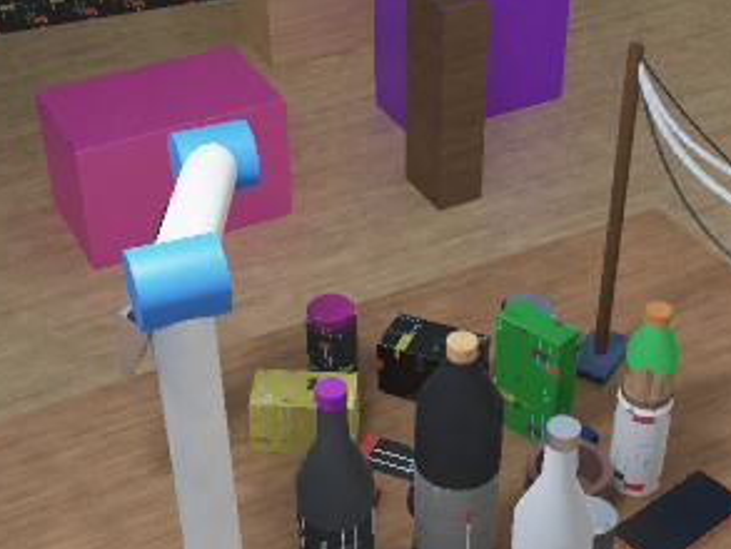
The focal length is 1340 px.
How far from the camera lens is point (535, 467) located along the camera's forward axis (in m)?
1.50

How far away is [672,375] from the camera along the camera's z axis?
153.7cm

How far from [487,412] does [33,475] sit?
591 millimetres

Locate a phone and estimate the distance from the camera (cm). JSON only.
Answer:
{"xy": [679, 520], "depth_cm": 148.6}

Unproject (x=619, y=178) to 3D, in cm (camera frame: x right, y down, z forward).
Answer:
(29.6, -11.1, 155.3)

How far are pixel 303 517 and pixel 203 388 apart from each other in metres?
0.29

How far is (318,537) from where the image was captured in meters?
1.30

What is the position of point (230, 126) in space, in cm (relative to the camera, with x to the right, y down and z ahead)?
(-12.5, -13.8, 124.8)

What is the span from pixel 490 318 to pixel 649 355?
324mm

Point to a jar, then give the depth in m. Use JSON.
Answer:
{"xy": [333, 335], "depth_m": 1.578}

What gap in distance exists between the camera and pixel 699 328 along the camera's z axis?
5.825ft

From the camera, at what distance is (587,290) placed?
1.84 meters

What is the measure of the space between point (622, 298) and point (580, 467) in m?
0.36

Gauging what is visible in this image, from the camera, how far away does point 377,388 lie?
1.68 meters

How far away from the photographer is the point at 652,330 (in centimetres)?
151.1

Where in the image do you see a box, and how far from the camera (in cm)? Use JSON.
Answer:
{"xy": [293, 408], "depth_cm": 155.0}

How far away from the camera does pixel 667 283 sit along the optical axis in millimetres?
1857
